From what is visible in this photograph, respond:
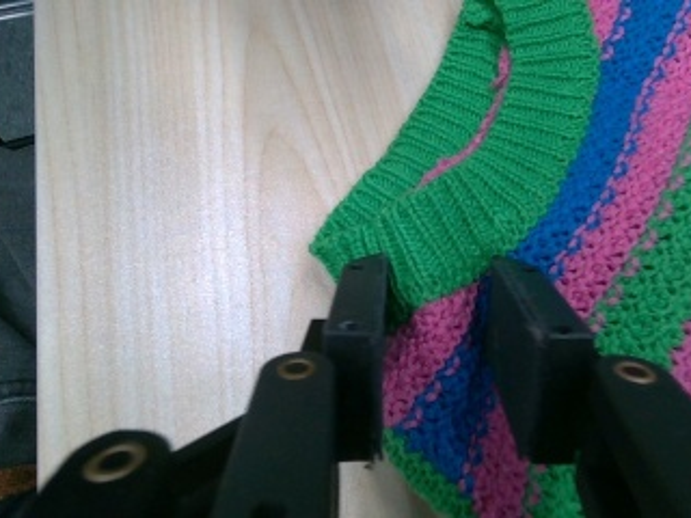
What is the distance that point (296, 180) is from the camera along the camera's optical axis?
0.133 meters

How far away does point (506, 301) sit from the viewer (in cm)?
7.8

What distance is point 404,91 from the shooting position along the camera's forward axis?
0.456 ft

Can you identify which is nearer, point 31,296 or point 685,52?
point 685,52

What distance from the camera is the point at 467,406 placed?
8.4 cm

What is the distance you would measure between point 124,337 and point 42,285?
0.092 ft

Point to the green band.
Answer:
(473,206)

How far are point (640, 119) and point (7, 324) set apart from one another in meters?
0.265

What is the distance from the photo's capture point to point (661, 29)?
121 mm

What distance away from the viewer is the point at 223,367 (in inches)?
4.65

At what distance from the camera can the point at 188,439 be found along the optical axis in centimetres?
11.3

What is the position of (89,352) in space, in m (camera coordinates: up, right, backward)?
(-0.023, -0.063, -0.123)

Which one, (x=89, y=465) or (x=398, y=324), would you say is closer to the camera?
(x=89, y=465)

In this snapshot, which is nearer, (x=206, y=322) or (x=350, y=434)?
(x=350, y=434)

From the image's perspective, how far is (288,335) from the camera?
11.9cm

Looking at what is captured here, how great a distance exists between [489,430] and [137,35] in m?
0.157

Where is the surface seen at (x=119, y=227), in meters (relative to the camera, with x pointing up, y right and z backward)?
(0.009, -0.061, -0.134)

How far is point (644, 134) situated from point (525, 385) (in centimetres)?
8.2
